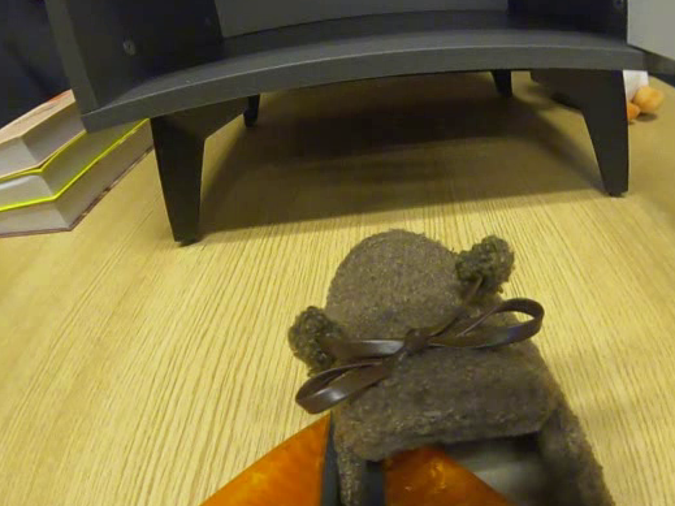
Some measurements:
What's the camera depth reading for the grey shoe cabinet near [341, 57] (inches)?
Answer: 7 inches
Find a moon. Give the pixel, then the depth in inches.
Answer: not in this picture
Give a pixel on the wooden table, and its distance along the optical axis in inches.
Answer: [69, 350], 8 inches
